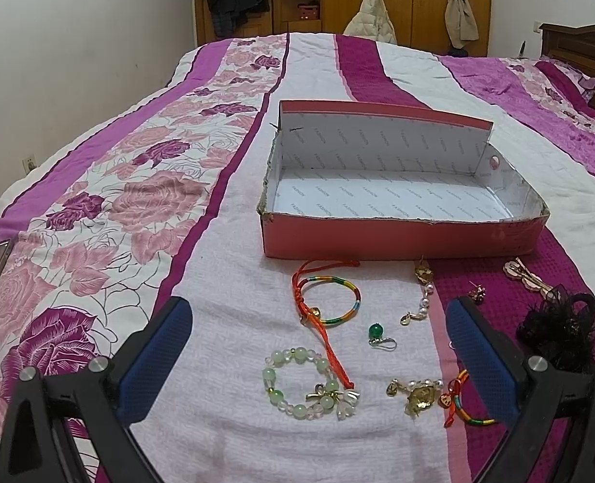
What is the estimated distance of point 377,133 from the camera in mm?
324

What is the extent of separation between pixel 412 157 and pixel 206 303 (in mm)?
292

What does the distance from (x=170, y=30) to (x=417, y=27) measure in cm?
222.5

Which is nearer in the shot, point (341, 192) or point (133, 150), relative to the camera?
point (341, 192)

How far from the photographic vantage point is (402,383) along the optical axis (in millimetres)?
157

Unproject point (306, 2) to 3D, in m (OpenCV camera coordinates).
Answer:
(0.046, -2.292, 2.177)

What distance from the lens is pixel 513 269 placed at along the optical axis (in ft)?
0.702

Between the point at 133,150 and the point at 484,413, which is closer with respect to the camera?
the point at 484,413

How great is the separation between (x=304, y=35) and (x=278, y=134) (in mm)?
1051

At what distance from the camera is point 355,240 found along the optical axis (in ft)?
0.729

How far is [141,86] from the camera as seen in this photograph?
185.7 centimetres

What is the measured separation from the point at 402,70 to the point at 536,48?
1.521m

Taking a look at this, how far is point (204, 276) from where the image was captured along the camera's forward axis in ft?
0.748

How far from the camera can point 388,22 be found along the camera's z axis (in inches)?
74.09

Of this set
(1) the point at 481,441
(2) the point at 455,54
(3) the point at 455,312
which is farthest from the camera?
(2) the point at 455,54

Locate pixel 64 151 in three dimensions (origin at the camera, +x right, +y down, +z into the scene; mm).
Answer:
(-509, -179, 473)

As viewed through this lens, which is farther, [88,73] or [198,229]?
[88,73]

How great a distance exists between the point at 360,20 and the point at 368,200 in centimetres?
236.4

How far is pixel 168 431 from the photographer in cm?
13.7

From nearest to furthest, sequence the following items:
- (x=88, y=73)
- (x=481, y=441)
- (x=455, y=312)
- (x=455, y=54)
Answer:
1. (x=455, y=312)
2. (x=481, y=441)
3. (x=88, y=73)
4. (x=455, y=54)

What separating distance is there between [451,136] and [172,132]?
0.442 meters

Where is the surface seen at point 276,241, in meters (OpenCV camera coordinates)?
(-0.016, 0.000, 0.229)

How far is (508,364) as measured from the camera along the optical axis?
6.1 cm
